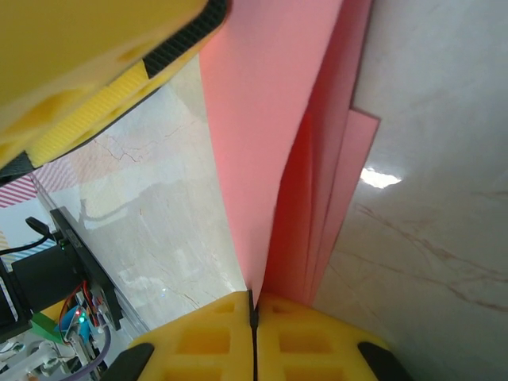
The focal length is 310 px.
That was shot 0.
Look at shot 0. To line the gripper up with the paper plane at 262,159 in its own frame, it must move 0.05 metres up.
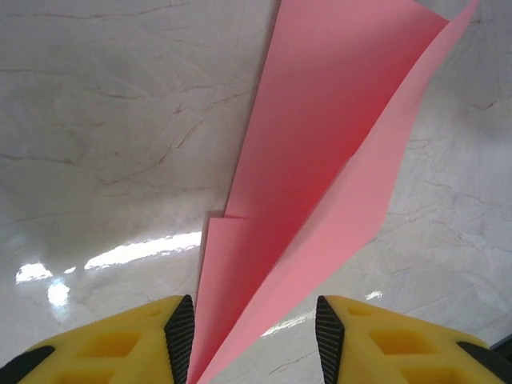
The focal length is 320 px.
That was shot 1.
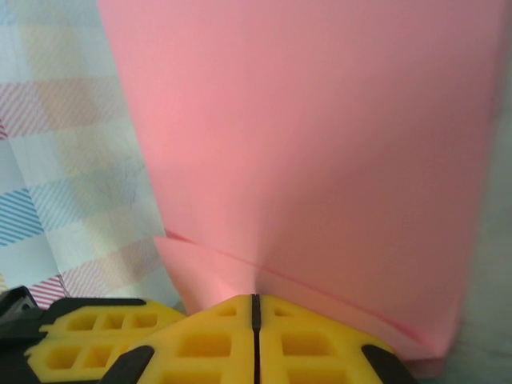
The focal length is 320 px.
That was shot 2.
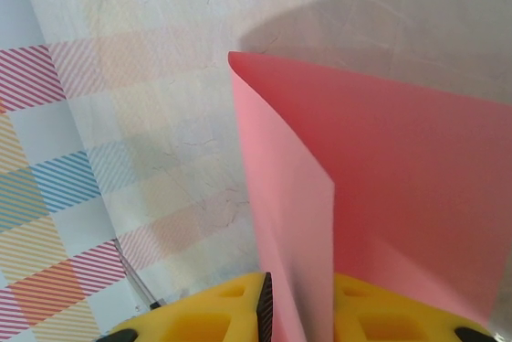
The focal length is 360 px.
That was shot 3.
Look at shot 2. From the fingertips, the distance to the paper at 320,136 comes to 0.06 metres.
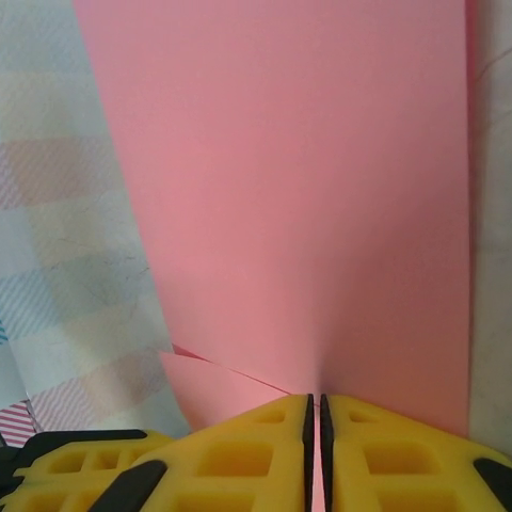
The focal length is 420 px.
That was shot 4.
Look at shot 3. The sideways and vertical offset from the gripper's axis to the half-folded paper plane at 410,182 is 0.03 metres right and 0.03 metres up.
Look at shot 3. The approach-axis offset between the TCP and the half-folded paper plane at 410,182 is 0.01 metres.
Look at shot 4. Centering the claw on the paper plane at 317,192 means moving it 0.00 metres left and 0.05 metres up.
